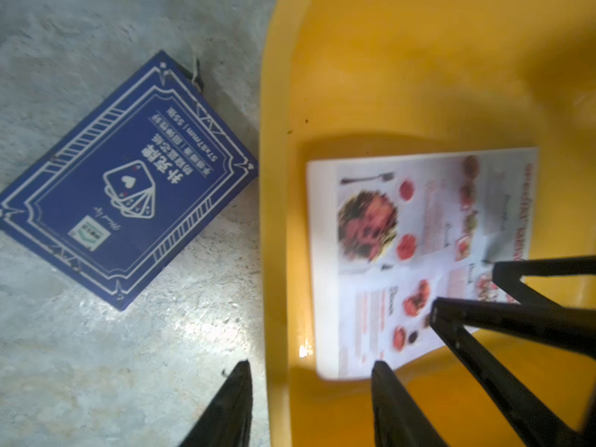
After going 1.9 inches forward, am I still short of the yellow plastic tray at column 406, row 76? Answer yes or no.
yes
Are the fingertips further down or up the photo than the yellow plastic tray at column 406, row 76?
In the photo, the fingertips appear further down.
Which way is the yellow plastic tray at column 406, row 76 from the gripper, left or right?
The yellow plastic tray at column 406, row 76? right.
